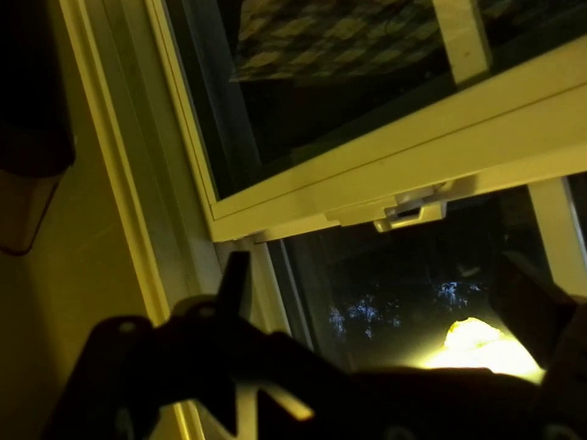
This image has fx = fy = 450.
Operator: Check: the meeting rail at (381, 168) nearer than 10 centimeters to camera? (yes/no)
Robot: No
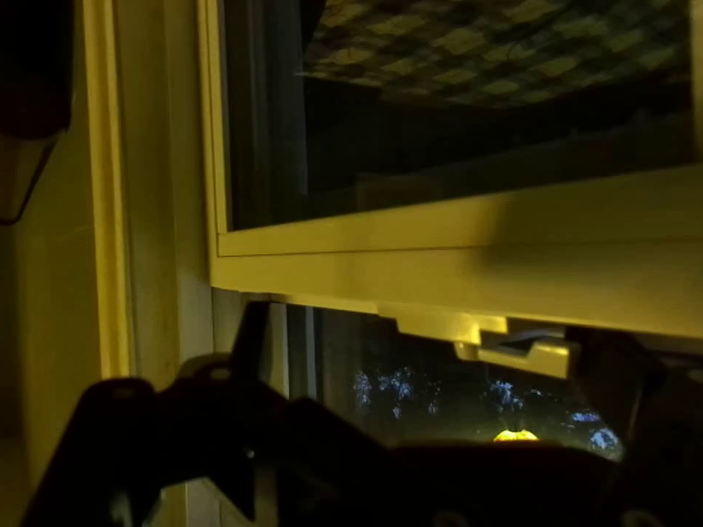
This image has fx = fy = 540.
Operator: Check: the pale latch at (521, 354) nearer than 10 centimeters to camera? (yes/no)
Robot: No
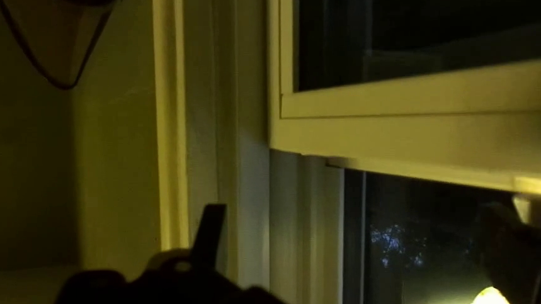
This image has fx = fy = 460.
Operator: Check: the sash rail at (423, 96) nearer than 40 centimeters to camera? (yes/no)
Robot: Yes
